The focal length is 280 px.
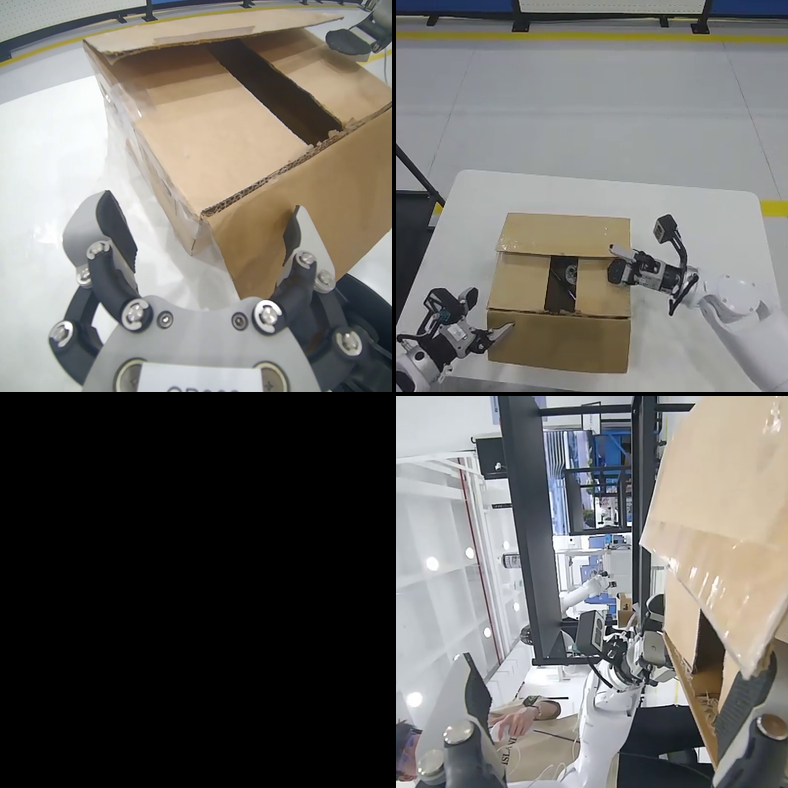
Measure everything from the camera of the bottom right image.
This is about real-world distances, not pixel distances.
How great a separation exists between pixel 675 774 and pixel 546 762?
1.314 feet

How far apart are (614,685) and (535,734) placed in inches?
22.51

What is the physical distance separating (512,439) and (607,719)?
68.9 centimetres

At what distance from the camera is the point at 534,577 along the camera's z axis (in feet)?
2.66

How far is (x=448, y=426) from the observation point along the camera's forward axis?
3714mm

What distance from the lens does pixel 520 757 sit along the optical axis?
2.788 feet

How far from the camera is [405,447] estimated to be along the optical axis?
385.1 centimetres

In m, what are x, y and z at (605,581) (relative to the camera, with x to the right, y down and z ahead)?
(0.076, -0.048, 1.807)

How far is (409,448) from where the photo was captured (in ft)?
12.65

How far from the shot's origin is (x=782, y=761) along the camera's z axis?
0.182 feet

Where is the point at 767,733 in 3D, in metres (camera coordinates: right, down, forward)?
(0.042, 0.034, 0.059)

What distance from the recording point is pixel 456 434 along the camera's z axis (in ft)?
12.30

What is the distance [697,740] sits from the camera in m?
0.81

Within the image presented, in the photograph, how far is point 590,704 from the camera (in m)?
0.55

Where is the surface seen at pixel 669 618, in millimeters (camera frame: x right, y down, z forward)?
(98, 37, 349)
